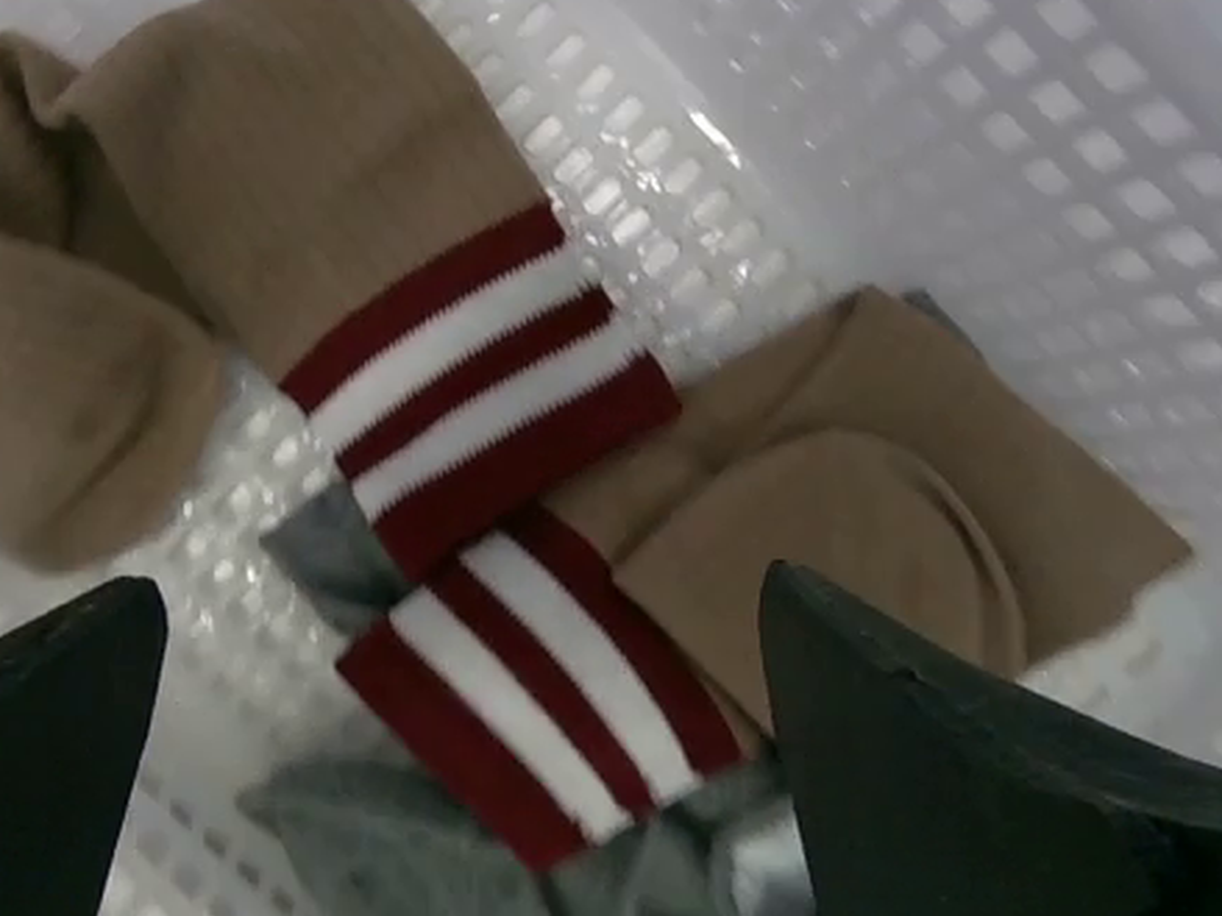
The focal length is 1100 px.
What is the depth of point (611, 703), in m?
0.231
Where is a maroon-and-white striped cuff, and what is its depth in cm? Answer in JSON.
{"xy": [488, 377], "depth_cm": 24.1}
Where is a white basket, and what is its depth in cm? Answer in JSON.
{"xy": [811, 37], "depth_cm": 20.5}
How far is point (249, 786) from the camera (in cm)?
25.7
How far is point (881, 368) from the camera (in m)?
0.223
